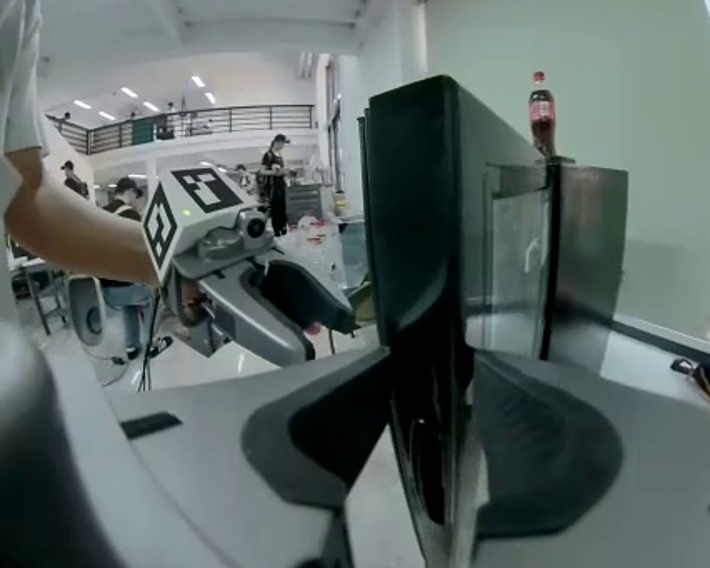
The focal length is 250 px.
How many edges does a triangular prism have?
Nine edges.
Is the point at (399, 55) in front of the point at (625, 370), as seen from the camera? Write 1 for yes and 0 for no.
0
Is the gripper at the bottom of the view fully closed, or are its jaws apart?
Its jaws are apart, around a dark object.
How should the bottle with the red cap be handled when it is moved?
Grip it gently and keep it upright.
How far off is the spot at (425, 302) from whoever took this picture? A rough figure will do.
Estimated at 92 millimetres.
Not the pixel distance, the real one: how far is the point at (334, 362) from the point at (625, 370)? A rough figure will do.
The distance is about 1069 millimetres.
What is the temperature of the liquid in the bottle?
The photo cannot tell that.
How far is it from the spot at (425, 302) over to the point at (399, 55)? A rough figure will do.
It comes to 2123 millimetres.
